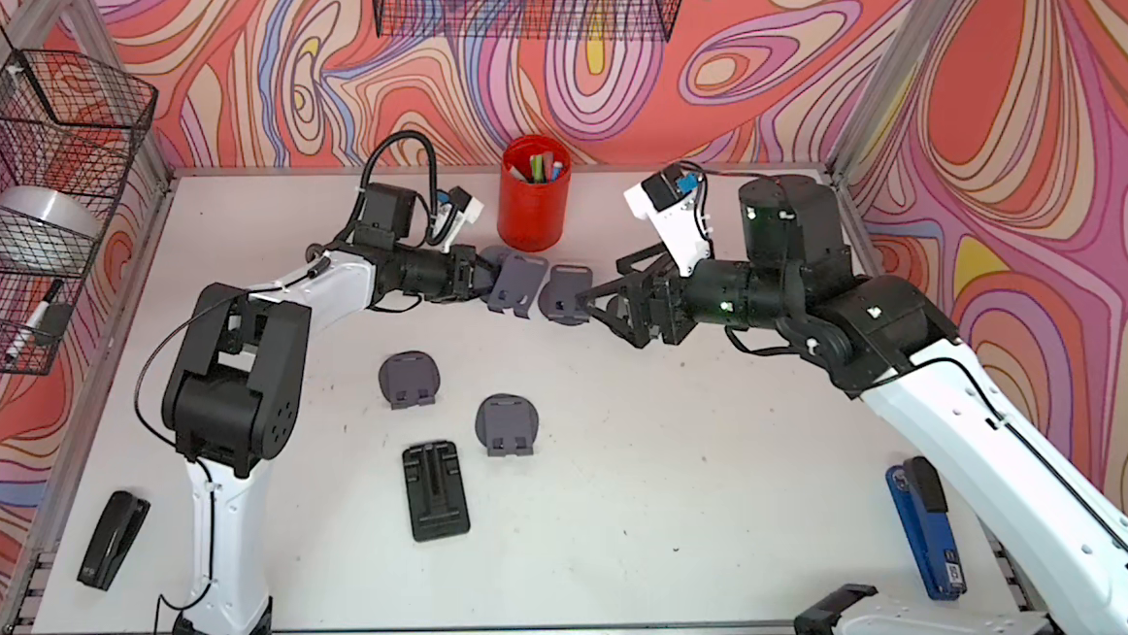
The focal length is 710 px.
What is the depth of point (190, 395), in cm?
56.2
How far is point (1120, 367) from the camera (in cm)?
72.7
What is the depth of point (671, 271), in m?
0.615
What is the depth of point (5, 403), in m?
0.858
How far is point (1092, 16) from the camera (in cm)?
75.5
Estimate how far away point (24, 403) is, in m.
0.889
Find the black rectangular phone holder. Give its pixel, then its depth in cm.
(432, 471), 87.1 cm
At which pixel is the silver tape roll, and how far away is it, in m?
(49, 231), 0.710 m
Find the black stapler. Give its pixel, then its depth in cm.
(100, 568), 79.6 cm
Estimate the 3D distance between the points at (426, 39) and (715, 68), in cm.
45.4
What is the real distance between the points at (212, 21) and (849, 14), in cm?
94.2
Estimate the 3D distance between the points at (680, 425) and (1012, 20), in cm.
63.7
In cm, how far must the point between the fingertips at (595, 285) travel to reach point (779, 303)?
18.4
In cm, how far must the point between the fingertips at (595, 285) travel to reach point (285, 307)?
30.2
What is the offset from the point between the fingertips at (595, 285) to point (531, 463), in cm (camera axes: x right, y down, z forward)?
-4.6, 23.8, 19.8
